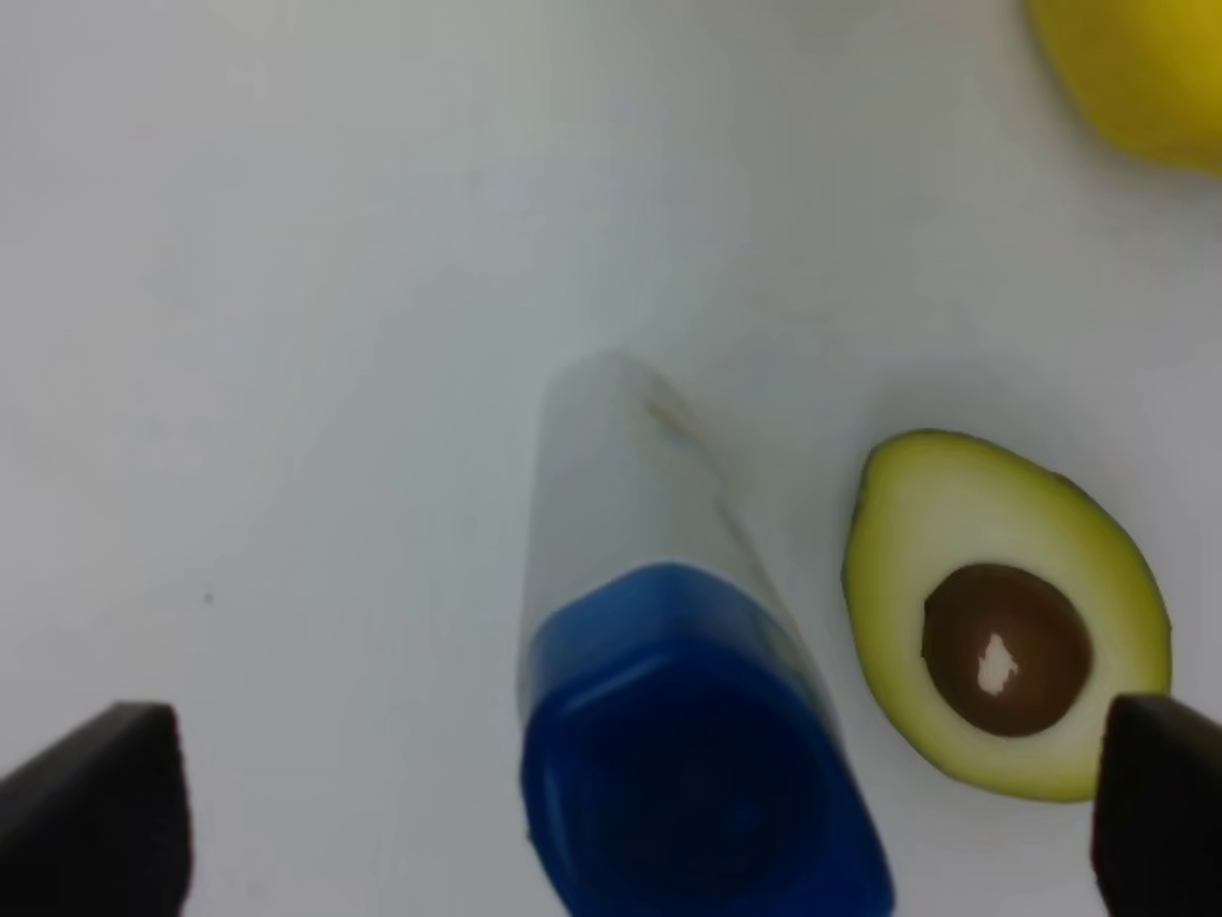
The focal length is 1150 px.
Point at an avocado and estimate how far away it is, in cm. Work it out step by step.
Location: (1007, 610)
Endpoints: (904, 734), (1077, 489)
Apparent size = √((1077 - 904)² + (734 - 489)²) = 300 px
True size ≈ 6.7 cm
Depth = focal length · true size / apparent size = 1150 · 6.7 / 300 = 25.7 cm
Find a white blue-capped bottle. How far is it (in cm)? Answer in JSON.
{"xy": [690, 788], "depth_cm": 11.7}
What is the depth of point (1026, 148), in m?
0.273
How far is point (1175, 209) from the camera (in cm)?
28.2
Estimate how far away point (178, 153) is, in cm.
25.5
